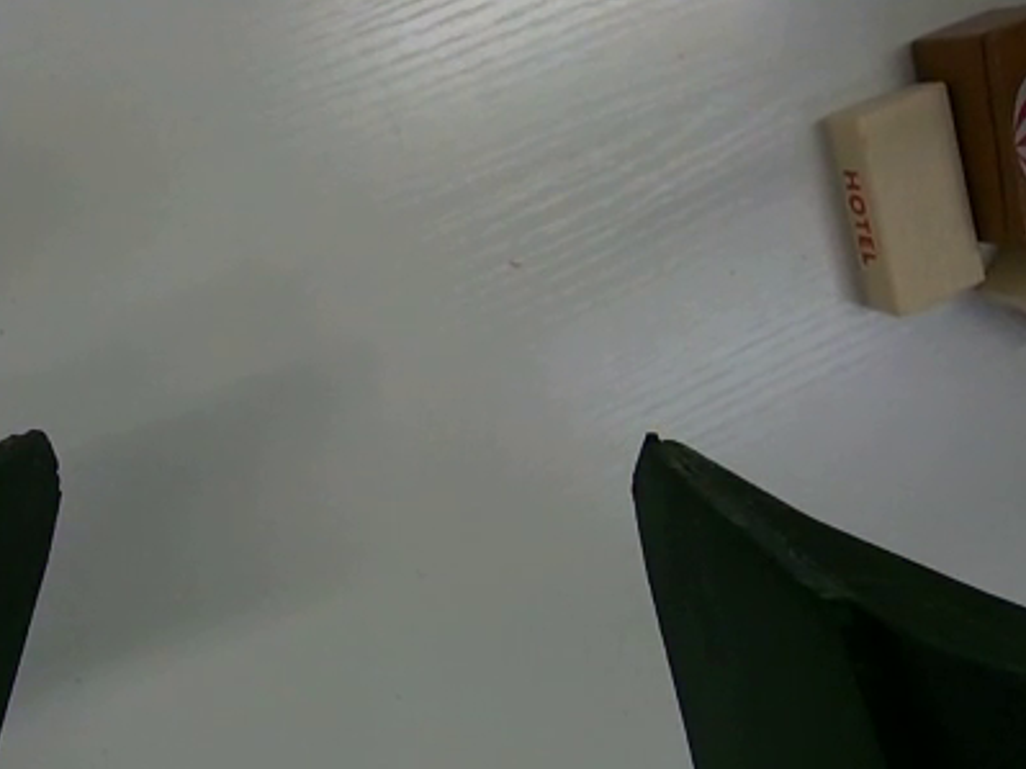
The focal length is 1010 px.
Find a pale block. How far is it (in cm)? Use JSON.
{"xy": [896, 150], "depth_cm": 27.4}
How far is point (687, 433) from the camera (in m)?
0.295
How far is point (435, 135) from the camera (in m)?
0.264
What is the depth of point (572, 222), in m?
0.275
